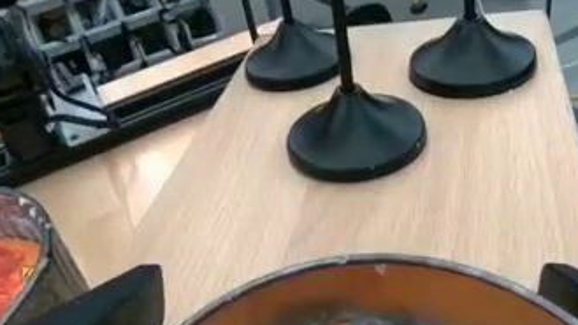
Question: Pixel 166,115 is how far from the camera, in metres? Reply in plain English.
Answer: Around 0.666 m.

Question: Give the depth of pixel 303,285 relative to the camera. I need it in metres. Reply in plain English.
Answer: Approximately 0.092 m.

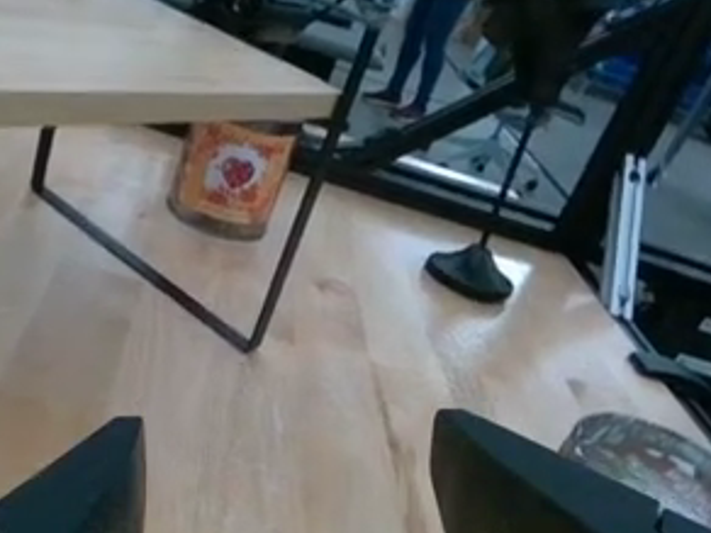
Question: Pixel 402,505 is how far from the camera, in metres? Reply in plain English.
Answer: Around 0.357 m.

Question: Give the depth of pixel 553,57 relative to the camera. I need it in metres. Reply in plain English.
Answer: Approximately 0.580 m.

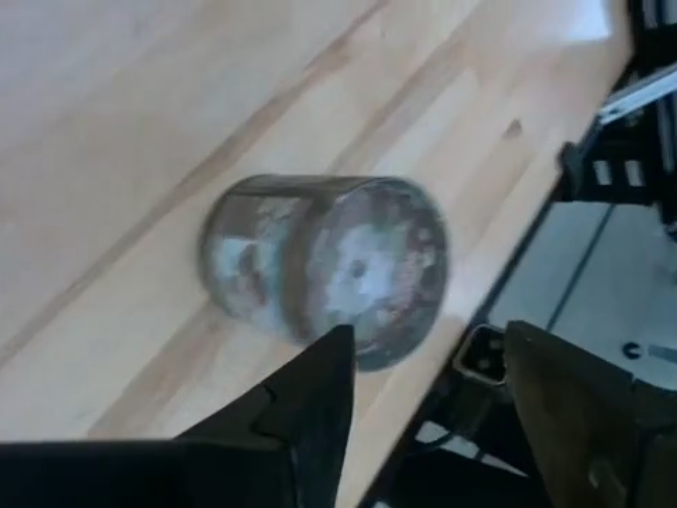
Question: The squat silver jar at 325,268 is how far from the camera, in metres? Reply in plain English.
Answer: Around 0.156 m.

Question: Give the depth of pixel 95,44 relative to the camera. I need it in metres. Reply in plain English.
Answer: Approximately 0.182 m.

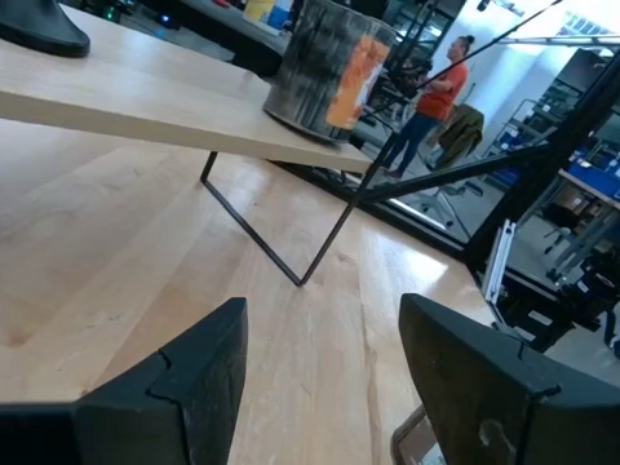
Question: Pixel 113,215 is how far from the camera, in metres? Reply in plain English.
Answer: Around 0.372 m.

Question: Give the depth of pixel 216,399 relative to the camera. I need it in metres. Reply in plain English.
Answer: Approximately 0.074 m.

